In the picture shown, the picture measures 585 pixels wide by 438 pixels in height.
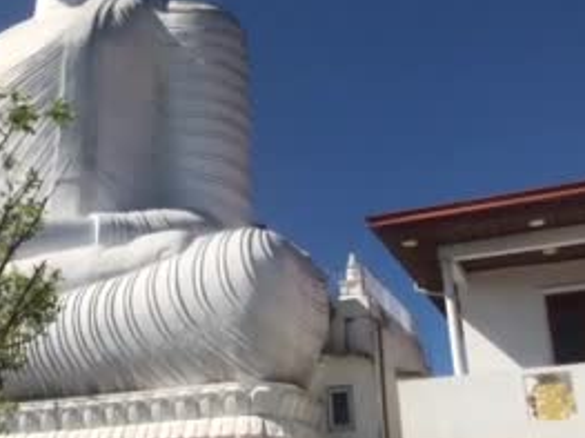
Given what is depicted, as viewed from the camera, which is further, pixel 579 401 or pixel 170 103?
pixel 170 103

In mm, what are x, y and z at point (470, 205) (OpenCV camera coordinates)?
(1818, -147, 9981)

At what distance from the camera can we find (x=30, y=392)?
13.0 metres

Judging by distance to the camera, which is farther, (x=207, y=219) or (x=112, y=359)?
(x=207, y=219)

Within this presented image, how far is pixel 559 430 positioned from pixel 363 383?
14.0ft

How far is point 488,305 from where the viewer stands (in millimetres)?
11263

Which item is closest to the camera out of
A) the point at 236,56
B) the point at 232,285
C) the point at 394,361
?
the point at 232,285

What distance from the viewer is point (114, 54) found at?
16.3 metres

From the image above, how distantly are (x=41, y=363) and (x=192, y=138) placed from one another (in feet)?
17.0

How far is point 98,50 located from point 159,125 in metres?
1.70

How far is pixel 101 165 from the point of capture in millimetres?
15519

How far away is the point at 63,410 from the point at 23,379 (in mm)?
932

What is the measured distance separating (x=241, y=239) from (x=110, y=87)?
16.6 ft

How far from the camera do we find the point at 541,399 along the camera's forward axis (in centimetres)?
955

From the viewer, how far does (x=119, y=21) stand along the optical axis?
16.6 metres

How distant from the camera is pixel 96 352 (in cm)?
1260

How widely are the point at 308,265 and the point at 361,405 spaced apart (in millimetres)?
2046

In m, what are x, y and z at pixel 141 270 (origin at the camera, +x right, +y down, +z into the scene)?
(-2.12, 0.71, 13.16)

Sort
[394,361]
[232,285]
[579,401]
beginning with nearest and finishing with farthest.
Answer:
[579,401] < [232,285] < [394,361]

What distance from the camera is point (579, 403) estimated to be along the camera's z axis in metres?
9.35

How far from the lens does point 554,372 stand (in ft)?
31.1

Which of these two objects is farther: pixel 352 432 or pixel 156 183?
pixel 156 183

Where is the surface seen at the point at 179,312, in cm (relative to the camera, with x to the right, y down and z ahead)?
(-148, 121, 1226)
